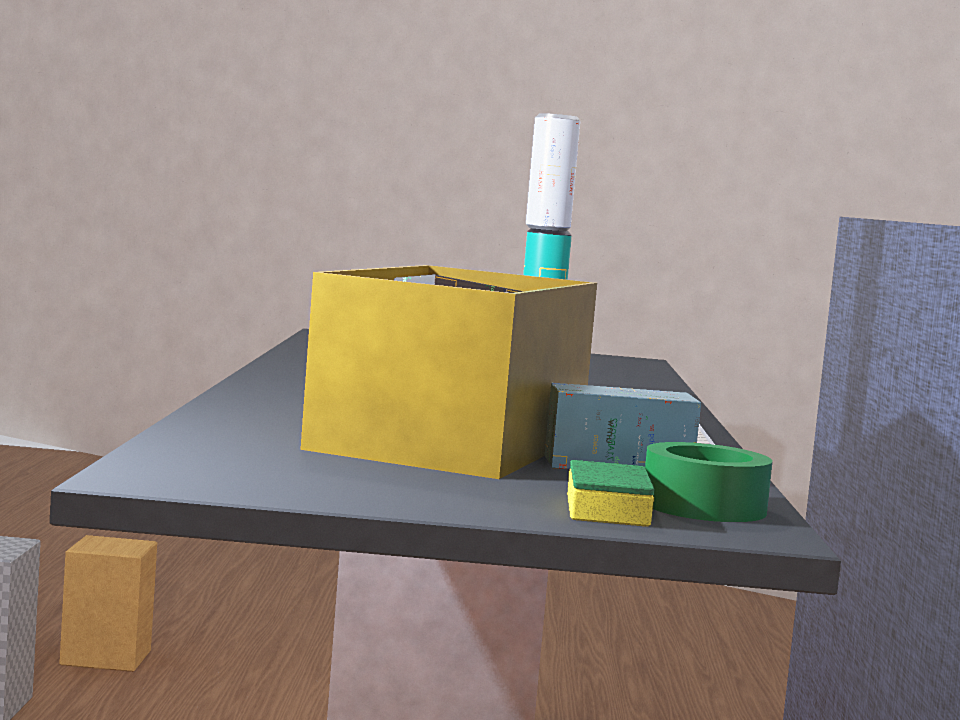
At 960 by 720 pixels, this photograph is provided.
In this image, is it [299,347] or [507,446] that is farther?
[299,347]

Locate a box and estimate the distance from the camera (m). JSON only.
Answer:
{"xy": [615, 423], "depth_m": 1.432}

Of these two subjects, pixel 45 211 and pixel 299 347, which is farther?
pixel 45 211

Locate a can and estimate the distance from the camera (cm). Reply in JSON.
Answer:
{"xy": [553, 172], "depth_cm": 172.8}

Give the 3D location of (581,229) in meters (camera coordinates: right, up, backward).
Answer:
(0.334, 0.430, -4.895)

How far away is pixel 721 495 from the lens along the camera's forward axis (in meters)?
1.252

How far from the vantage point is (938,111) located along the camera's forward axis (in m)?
4.337

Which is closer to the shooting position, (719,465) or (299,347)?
(719,465)

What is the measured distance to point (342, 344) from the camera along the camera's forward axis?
1395mm

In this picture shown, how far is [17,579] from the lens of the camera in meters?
3.081

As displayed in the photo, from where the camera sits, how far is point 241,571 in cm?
442.2

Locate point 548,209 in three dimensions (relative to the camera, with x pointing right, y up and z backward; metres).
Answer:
(0.080, 0.175, -1.733)

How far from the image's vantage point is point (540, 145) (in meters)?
1.731

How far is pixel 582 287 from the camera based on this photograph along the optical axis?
1.561 m

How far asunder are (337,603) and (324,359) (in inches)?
61.07

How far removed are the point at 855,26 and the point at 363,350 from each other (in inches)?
134.98

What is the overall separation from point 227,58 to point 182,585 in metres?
2.194

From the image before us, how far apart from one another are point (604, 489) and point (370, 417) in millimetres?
280

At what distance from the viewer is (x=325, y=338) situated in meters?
1.401
